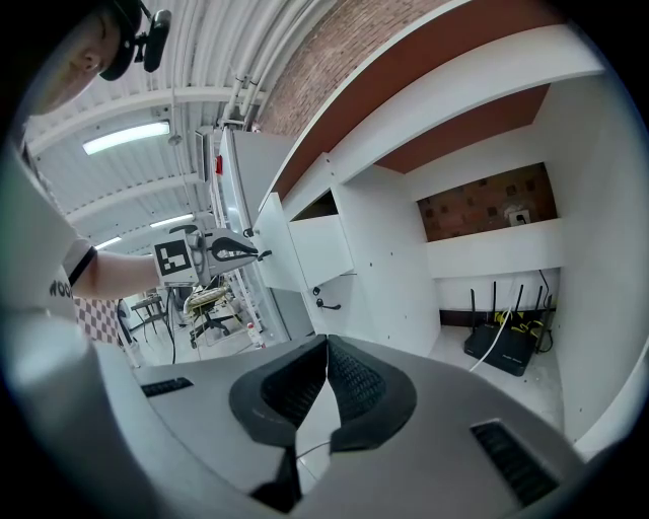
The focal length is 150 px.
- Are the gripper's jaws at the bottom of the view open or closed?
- The gripper is open, with a gap between its two black fingers.
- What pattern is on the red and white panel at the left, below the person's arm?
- A checkerboard pattern
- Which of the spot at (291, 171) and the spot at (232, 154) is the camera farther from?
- The spot at (232, 154).
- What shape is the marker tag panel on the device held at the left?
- The marker tag panel is roughly square.
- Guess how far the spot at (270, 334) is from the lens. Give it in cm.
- Approximately 112.4 centimetres.
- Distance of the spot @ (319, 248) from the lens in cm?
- Approximately 27.9 centimetres.
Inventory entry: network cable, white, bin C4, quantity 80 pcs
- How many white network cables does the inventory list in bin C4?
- The inventory lists 80 pcs of white network cable in bin C4.
